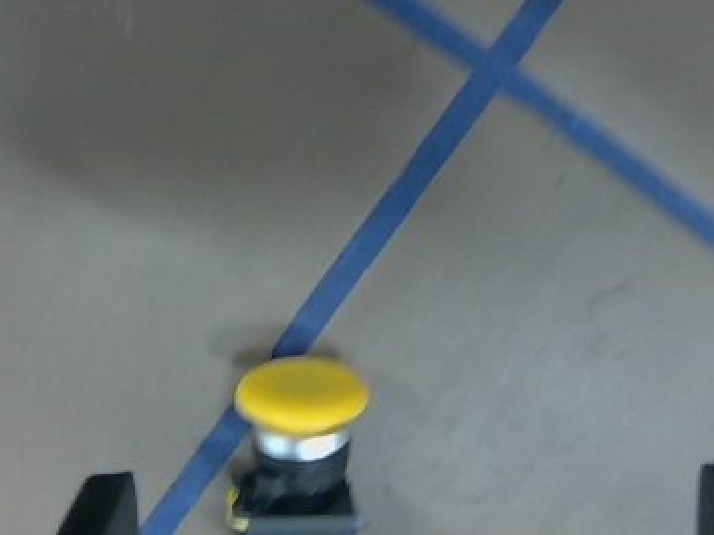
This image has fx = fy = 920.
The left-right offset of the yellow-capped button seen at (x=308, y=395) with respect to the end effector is 2.2 centimetres to the left.
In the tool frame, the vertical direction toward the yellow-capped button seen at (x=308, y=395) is down.
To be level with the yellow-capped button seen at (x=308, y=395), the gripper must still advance 10.9 centimetres.
